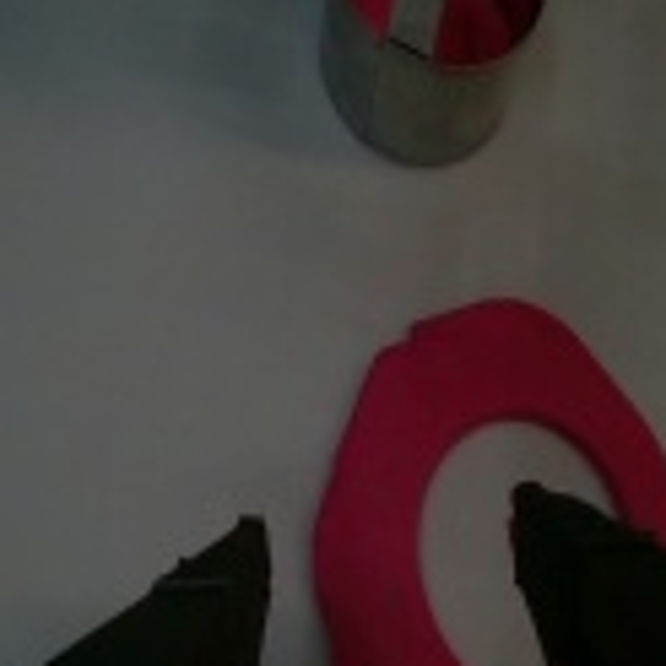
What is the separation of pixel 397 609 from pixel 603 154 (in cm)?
11.2

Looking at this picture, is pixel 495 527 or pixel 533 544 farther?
pixel 495 527

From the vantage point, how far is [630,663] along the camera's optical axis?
9.7 cm

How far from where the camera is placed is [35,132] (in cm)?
22.1

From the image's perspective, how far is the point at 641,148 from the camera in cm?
23.5

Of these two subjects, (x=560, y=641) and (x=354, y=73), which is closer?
(x=560, y=641)

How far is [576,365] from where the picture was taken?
0.696 feet

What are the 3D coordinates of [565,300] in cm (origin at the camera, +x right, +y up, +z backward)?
(6.1, 0.6, -22.0)

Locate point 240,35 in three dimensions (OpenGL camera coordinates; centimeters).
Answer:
(-2.5, 6.0, -23.5)

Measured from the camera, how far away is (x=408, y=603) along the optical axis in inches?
7.52

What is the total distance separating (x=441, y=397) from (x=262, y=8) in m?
0.10

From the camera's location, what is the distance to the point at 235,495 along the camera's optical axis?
0.20 meters

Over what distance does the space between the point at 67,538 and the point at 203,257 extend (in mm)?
61

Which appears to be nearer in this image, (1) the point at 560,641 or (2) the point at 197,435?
(1) the point at 560,641

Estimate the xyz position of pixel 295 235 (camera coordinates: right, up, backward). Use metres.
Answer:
(-0.009, 0.018, -0.219)

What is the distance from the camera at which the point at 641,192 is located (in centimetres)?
23.1

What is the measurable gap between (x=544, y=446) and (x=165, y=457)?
0.09 metres

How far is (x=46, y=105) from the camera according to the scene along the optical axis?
0.732 ft

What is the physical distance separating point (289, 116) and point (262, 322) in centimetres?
4.5

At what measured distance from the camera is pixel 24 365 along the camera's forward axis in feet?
0.67

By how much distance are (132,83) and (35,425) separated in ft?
0.24
